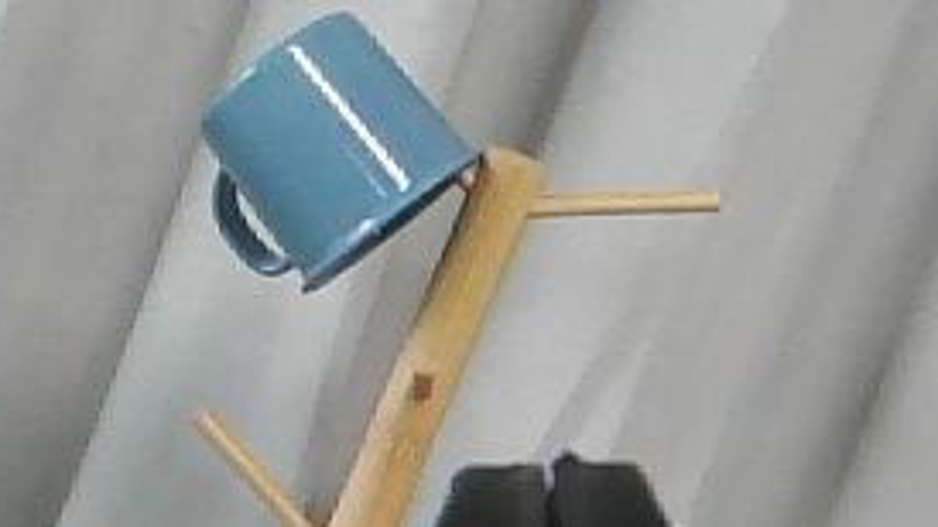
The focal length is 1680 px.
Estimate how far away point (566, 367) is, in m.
0.712
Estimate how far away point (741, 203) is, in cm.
70.1
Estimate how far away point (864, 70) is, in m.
0.700
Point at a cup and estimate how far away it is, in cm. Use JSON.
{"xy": [330, 148], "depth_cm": 52.5}
